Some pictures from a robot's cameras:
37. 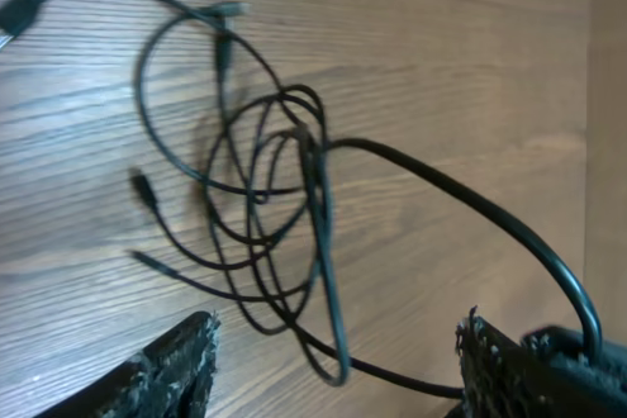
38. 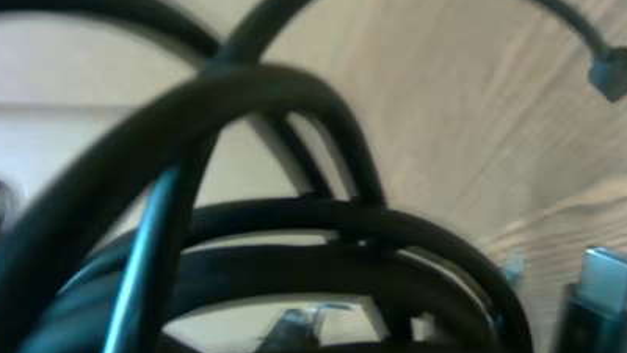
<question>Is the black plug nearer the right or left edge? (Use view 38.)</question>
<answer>right</answer>
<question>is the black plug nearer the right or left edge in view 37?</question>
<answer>left</answer>
